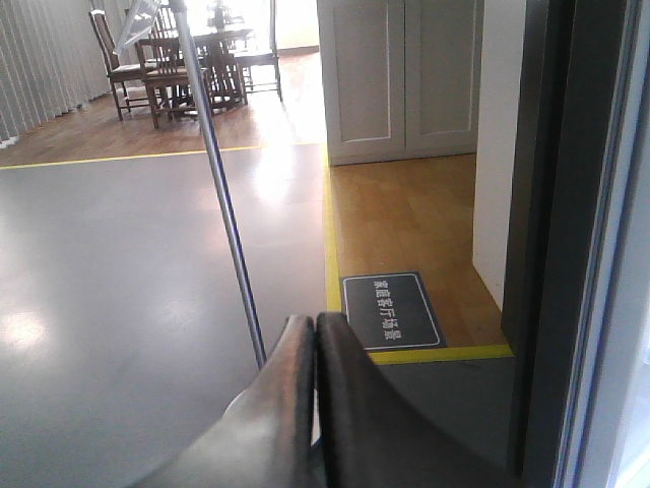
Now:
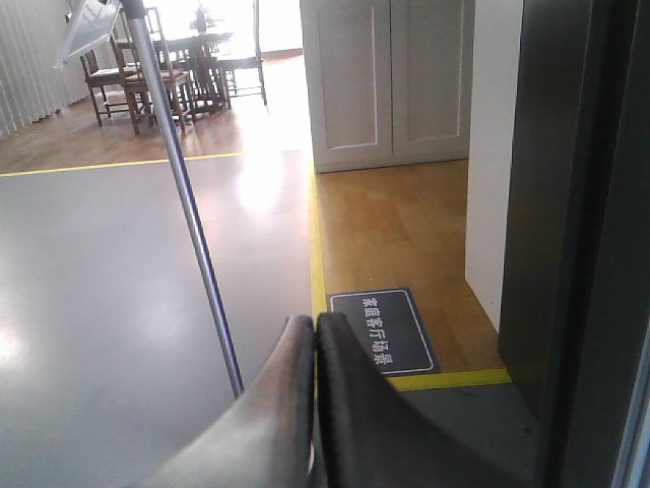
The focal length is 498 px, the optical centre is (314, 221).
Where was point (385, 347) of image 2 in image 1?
[395, 324]
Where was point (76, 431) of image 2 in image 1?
[108, 394]
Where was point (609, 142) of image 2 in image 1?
[564, 103]
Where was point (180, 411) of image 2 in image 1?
[203, 378]
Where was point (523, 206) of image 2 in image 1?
[524, 189]
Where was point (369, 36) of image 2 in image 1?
[383, 32]
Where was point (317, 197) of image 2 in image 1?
[331, 188]
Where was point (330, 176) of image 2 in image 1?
[344, 168]
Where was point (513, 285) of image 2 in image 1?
[515, 264]
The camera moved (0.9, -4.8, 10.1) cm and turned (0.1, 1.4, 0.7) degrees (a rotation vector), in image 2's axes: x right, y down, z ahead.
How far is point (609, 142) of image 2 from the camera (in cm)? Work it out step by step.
In image 1: (564, 103)
Lens distortion: small
Corrected for the turn = (564, 103) rotated by (-0.1, -1.4, -0.7) degrees = (547, 102)
Disparity in x = 547 − 609 = -62 px
Pixels from centre = 547 − 314 = 233 px
Depth = (focal length × move right − pixels from centre × move ahead) / disparity = (498 × 0.9 − 233 × 10.1) / (-62) = (448.2 − 2353.3) / (-62) = -1905.1 / (-62) = 30.7 cm
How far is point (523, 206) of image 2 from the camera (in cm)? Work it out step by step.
In image 1: (524, 189)
Lens distortion: small
Corrected for the turn = (524, 189) rotated by (-0.1, -1.4, -0.7) degrees = (509, 188)
Disparity in y = 188 − 206 = -18 px
Pixels from centre = 188 − 221 = -33 px
Depth = (focal length × move down − pixels from centre × move ahead) / disparity = (498 × (-4.8) − (-33) × 10.1) / (-18) = (-2390.4 − (-333.3)) / (-18) = -2057.1 / (-18) = 114.3 cm
